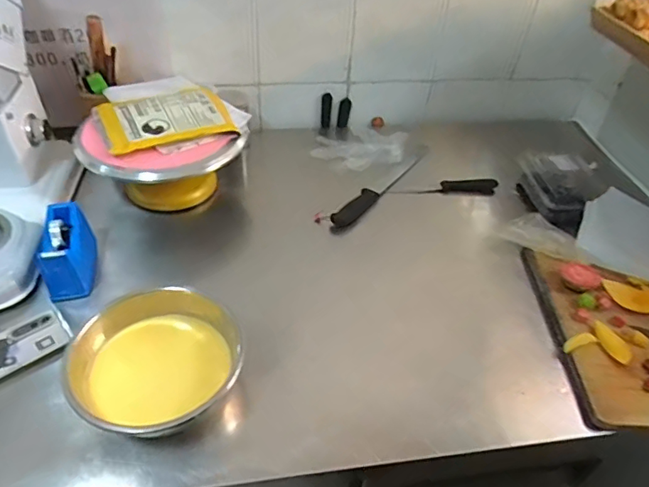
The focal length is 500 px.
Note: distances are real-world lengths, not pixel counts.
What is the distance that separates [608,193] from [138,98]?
2.922 feet

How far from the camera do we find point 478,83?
4.070 feet

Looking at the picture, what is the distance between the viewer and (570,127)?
1314mm

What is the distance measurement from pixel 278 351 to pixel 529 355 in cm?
37.2

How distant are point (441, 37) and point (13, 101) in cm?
83.3

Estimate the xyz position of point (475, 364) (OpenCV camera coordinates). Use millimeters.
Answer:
(214, 171, 712)

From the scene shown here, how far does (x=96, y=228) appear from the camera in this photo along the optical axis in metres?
0.92

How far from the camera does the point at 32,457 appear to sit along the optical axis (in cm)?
59.6

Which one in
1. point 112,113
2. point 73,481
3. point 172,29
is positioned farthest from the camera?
point 172,29

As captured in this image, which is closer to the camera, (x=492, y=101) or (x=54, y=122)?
(x=54, y=122)

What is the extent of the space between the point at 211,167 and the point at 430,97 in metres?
0.60

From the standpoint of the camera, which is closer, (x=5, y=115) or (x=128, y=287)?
(x=5, y=115)

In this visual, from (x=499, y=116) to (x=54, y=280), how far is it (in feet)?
3.50

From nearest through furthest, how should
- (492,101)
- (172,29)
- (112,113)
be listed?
1. (112,113)
2. (172,29)
3. (492,101)

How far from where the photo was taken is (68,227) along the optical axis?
2.526 feet

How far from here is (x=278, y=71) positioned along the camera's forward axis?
110.2cm

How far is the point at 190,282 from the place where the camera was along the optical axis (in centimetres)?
93.7

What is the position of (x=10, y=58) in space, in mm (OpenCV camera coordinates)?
(-523, -308, 837)

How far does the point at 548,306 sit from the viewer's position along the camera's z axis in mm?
795

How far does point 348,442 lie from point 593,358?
1.229ft

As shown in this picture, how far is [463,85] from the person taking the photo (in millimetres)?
1268

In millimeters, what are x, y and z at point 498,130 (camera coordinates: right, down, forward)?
(456, -295, 1312)

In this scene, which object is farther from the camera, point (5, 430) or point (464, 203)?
point (464, 203)
